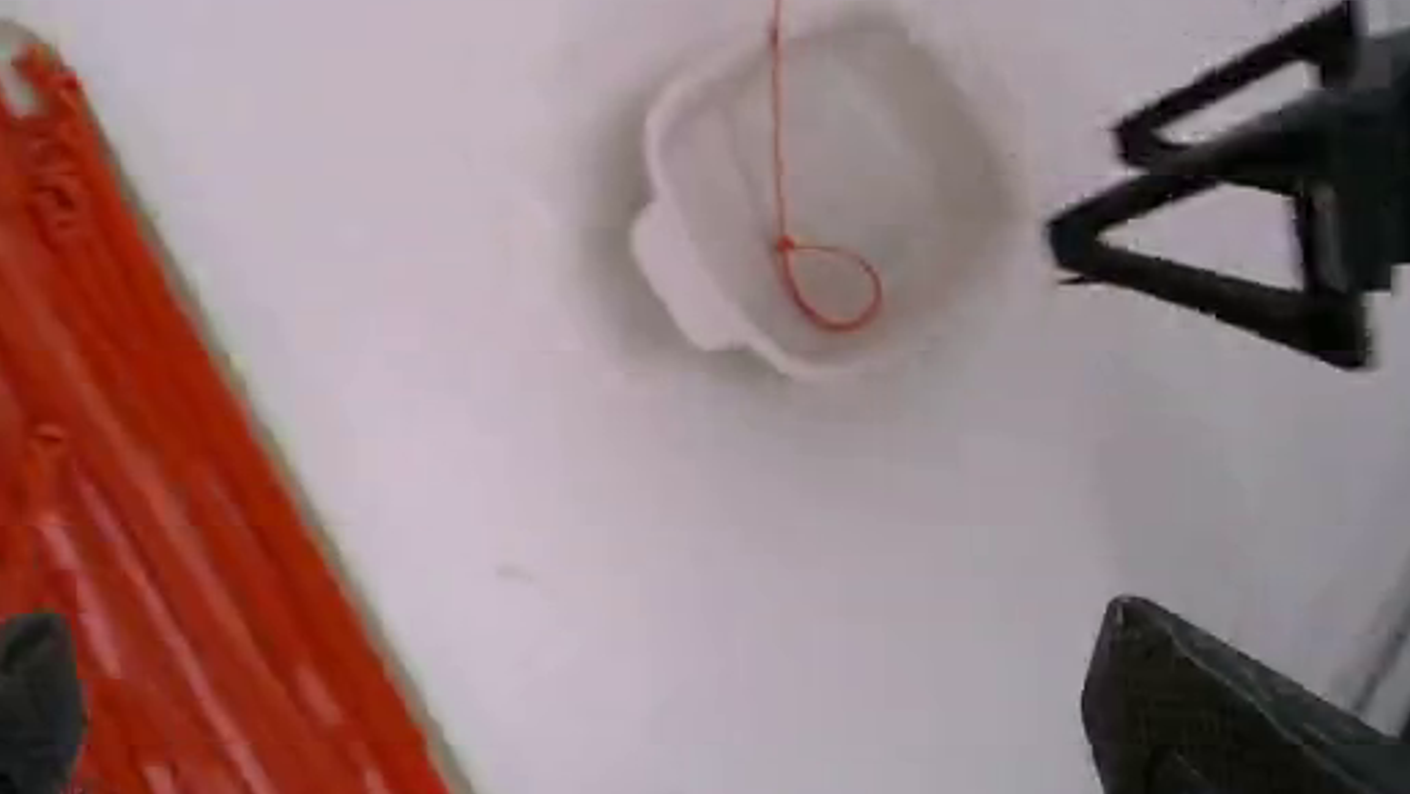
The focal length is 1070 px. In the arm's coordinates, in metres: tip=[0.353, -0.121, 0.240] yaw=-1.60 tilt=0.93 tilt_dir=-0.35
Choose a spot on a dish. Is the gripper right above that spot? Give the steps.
Dish: pixel (705, 266)
Where the gripper would land: (245, 717)
Gap right in the image ≈ 0.146 m
Gap up in the image ≈ 0.156 m
Image right, in the arm's axes = (cos(yaw), sin(yaw)) = (cos(-1.60), sin(-1.60)) = (-0.029, -1.000)
Image up, in the arm's axes = (-sin(yaw), cos(yaw)) = (1.000, -0.029)
Move = gap right × image right + gap up × image up = 0.146 × (-0.029, -1.000) + 0.156 × (1.000, -0.029) = (0.152, -0.151) m
New position = tip + move = (0.353, -0.121) + (0.152, -0.151) = (0.505, -0.272) m
Length of the move = √(0.152² + (-0.151)²) = 0.214 m
Lined up (within 0.02 m)? 0.214 ≥ 0.02, so no
